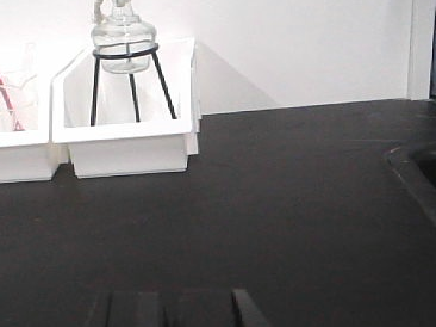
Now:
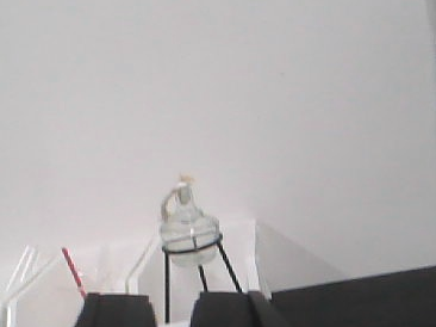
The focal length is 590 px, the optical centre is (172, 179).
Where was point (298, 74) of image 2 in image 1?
out of view
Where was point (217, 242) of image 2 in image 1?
[152, 52]
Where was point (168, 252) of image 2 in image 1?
[99, 57]
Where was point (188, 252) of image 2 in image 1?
[121, 58]
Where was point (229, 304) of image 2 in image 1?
on the gripper
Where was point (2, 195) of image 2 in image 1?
out of view
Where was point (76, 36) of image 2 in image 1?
out of view
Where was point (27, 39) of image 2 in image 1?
out of view
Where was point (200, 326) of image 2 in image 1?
on the gripper
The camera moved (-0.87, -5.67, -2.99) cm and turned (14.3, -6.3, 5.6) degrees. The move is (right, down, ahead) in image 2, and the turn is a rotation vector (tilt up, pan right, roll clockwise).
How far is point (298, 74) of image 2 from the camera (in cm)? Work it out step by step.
Same point in image 1: out of view, so can't triangulate
Depth ≈ 83.9 cm
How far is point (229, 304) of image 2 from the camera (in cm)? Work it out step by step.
Same point in image 1: it moves with the camera, so can't triangulate
Depth ≈ 11.0 cm
